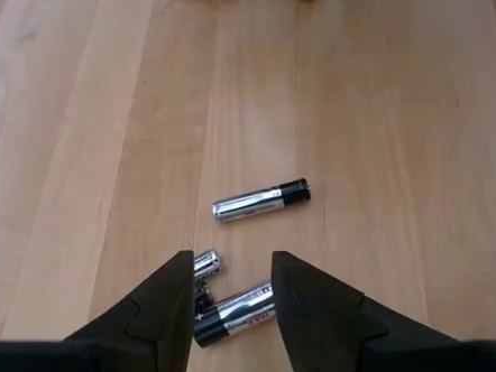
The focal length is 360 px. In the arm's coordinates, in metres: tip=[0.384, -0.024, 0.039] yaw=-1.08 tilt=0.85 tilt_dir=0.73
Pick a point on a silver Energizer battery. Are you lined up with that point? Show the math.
Silver Energizer battery: pixel (239, 313)
Where the gripper would land, going straight down: (257, 296)
Error right in the picture ≈ -0.007 m
Error up in the picture ≈ -0.007 m
Picture right, in the arm's axes = (cos(yaw), sin(yaw)) = (cos(-1.08), sin(-1.08)) = (0.471, -0.882)
Picture up, in the arm's axes = (-sin(yaw), cos(yaw)) = (0.882, 0.471)
Move = error right * picture right + error up * picture up = -0.007 * (0.471, -0.882) + (-0.007) * (0.882, 0.471) = (-0.009, 0.003) m
Goal = tip + move = (0.384, -0.024) + (-0.009, 0.003) = (0.375, -0.021) m
Length of the move = sqrt((-0.009)^2 + 0.003^2) = 0.009 m
Lined up (within 0.02 m)? 0.009 < 0.02, so yes
